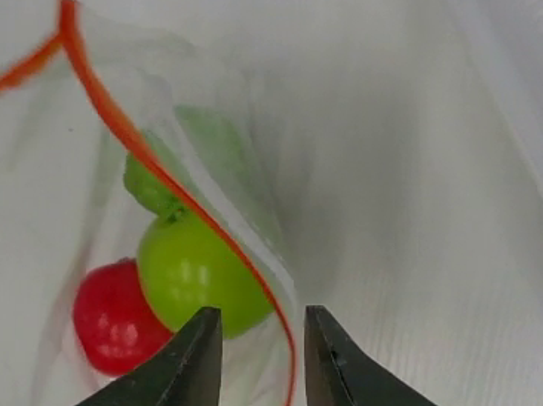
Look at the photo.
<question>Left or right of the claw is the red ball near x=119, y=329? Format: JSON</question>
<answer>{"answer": "left"}</answer>
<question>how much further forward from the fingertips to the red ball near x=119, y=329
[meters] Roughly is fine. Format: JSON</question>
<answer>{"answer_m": 0.10}</answer>
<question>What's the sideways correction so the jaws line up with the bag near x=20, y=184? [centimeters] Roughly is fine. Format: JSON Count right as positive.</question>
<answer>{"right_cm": -20}</answer>
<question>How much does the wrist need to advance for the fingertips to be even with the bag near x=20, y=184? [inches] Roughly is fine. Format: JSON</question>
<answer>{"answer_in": 10}</answer>
